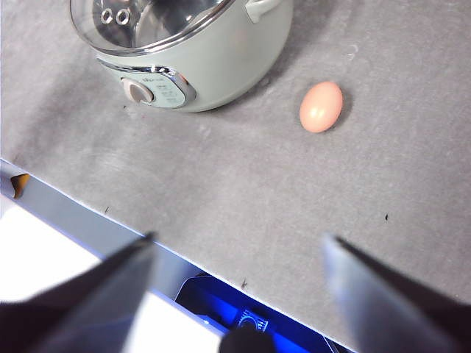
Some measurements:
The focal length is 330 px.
The image puts the egg at a depth of 359 mm.
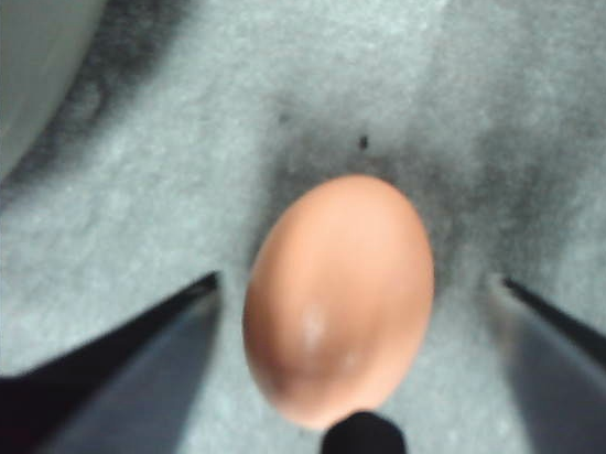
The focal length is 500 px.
The image puts the egg at a depth of 108 mm.
